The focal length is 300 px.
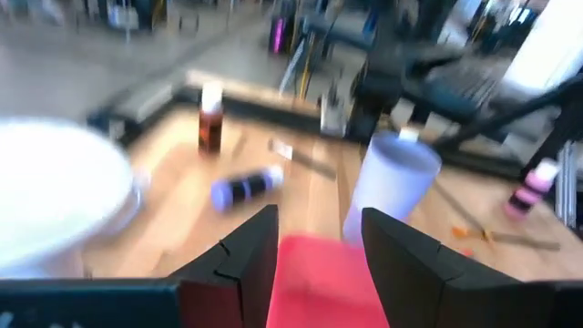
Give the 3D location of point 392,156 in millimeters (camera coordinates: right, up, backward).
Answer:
(116, 13, -349)

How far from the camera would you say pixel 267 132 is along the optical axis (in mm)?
556

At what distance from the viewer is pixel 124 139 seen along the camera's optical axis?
421mm

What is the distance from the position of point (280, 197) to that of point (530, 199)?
40.3cm

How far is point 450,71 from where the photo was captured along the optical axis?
0.906 metres

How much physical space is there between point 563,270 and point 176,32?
452.1 centimetres

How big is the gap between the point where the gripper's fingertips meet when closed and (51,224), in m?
0.105

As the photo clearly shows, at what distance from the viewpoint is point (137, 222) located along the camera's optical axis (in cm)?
32.5

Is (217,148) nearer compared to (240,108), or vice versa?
(217,148)

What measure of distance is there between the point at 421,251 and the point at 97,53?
3.646 meters

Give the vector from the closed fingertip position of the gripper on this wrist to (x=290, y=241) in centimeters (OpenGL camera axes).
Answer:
(-1.4, -4.9, -15.8)

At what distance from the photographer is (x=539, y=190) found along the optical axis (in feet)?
1.507

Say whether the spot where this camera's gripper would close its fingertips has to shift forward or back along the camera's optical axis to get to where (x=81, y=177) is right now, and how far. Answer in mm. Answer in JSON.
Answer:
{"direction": "forward", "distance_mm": 25}

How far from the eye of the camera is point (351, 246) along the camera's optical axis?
269 millimetres

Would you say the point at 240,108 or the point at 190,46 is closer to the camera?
the point at 240,108

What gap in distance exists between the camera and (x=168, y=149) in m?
0.449

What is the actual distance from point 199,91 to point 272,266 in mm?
572

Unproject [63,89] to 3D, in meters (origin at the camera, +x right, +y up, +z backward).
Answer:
(-1.744, 0.582, -2.204)

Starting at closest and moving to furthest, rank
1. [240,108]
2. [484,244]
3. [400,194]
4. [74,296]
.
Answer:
[74,296] < [400,194] < [484,244] < [240,108]

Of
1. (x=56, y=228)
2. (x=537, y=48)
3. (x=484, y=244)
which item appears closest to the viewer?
(x=56, y=228)

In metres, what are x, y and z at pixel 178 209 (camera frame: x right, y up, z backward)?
(-0.139, -0.051, -0.354)

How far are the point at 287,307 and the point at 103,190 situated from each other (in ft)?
0.679

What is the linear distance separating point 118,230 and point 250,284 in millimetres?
304

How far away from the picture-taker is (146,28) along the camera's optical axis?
11.831 feet

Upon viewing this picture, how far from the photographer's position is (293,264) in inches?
11.12

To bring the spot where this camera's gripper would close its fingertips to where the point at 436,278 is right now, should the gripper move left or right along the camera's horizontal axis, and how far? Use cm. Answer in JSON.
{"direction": "right", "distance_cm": 1.9}

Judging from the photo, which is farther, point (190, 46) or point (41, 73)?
point (190, 46)
